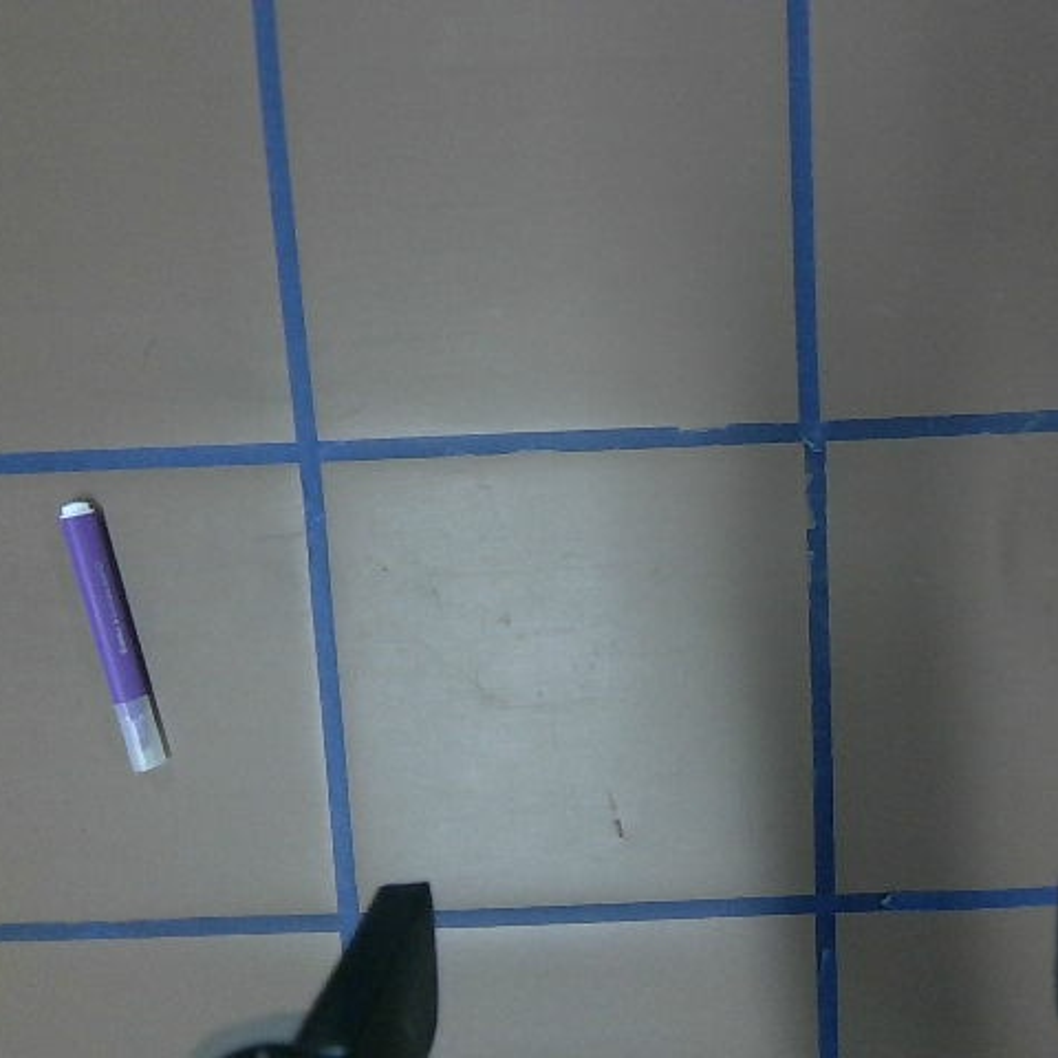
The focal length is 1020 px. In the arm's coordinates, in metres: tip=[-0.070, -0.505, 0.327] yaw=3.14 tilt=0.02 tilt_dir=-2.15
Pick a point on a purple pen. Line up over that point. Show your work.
Purple pen: pixel (84, 527)
Spot straight below the gripper: (684, 584)
Gap right in the image ≈ -0.284 m
Gap up in the image ≈ 0.035 m
Image right, in the arm's axes = (cos(yaw), sin(yaw)) = (cos(3.14), sin(3.14)) = (-1.000, 0.002)
Image up, in the arm's axes = (-sin(yaw), cos(yaw)) = (-0.002, -1.000)
Move = gap right × image right + gap up × image up = -0.284 × (-1.000, 0.002) + 0.035 × (-0.002, -1.000) = (0.284, -0.036) m
New position = tip + move = (-0.070, -0.505) + (0.284, -0.036) = (0.214, -0.541) m
Length of the move = √(0.284² + (-0.036)²) = 0.286 m
Lined up to begin with (within 0.02 m)? 0.286 ≥ 0.02, so no
